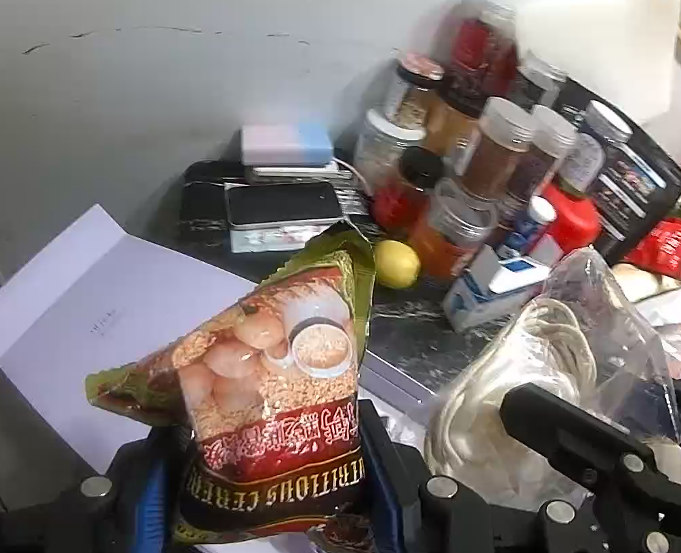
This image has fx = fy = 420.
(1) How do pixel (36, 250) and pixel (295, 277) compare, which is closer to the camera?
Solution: Pixel (295, 277).
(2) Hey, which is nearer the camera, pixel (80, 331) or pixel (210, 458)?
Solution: Pixel (210, 458).
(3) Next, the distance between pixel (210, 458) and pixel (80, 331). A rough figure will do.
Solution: 36 cm.
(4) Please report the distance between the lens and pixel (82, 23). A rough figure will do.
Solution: 35 cm.
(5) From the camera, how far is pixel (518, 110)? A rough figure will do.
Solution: 39 cm.
